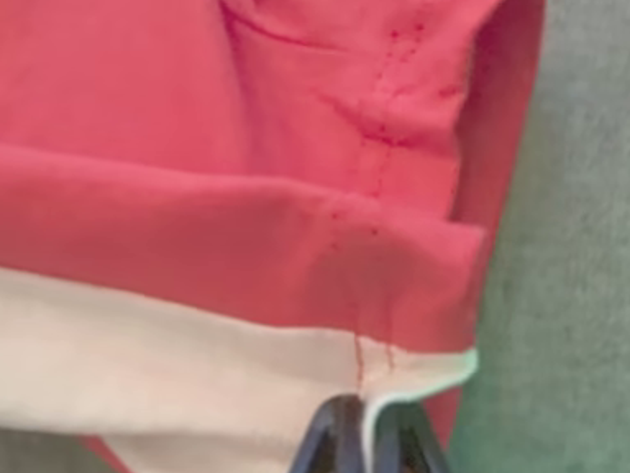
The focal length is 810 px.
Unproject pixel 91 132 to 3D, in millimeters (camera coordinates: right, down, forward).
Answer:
(-43, -20, 162)

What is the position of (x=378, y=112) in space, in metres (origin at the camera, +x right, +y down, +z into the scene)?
(0.012, -0.022, 0.150)

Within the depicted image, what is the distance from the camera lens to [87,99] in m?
0.166

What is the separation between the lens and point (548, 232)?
5.96 inches

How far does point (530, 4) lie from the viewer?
15.9cm

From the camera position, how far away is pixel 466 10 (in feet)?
0.507

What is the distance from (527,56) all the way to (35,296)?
101 mm

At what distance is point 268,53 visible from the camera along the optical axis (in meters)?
0.164

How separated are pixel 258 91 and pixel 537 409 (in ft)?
0.261

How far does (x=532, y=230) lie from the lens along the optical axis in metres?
0.152

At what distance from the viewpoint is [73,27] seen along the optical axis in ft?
0.572

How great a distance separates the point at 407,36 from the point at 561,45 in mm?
35

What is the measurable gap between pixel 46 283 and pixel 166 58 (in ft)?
0.164

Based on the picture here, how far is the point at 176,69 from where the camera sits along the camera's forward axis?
0.532 ft

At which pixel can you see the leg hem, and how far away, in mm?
(453, 119), 146 mm
